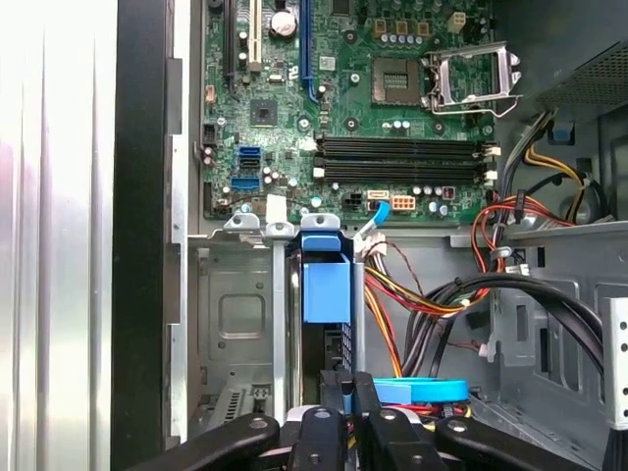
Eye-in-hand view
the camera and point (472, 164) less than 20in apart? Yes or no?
Yes

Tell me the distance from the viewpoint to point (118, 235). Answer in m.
0.147m

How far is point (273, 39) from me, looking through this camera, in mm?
318mm

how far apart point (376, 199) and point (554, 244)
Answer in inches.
5.1in

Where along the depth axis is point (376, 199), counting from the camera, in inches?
12.4in

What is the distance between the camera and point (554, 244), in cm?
26.2cm

